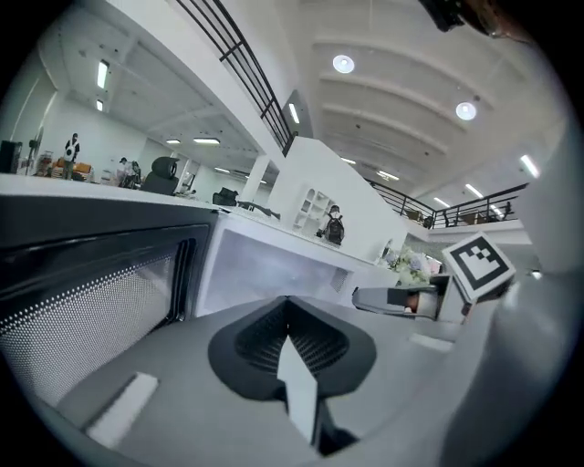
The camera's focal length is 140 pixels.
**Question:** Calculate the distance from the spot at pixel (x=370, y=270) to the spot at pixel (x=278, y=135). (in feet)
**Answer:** 12.9 feet

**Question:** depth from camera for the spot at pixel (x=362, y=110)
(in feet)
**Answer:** 9.7 feet

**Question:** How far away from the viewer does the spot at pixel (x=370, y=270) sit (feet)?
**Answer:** 1.0 feet

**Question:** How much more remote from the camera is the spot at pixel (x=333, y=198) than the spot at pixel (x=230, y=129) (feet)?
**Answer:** 3.0 feet

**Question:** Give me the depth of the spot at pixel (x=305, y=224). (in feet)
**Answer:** 10.2 feet

